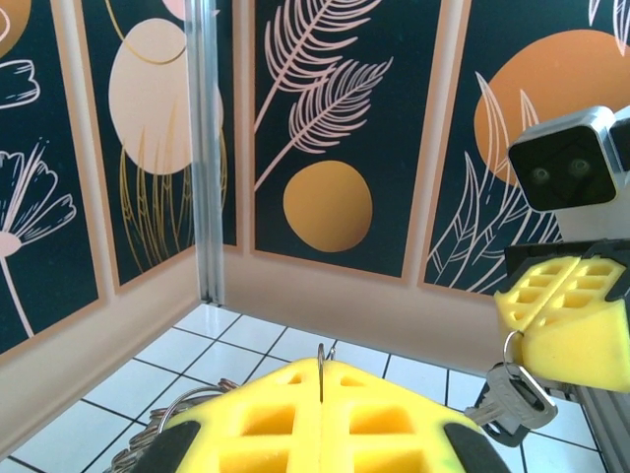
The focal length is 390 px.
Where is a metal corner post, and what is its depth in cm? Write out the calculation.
Position in the image: (202, 143)
Opposite edges: (192, 152), (218, 151)
Apparent span = sqrt((218 - 192)^2 + (152 - 151)^2) = 26 px
True span: about 5.2 cm
Depth = focal length * true span / apparent span = 390 * 5.2 / 26 = 78.0 cm
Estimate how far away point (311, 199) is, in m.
0.75
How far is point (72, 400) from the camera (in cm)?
55.2
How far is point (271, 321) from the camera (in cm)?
77.3
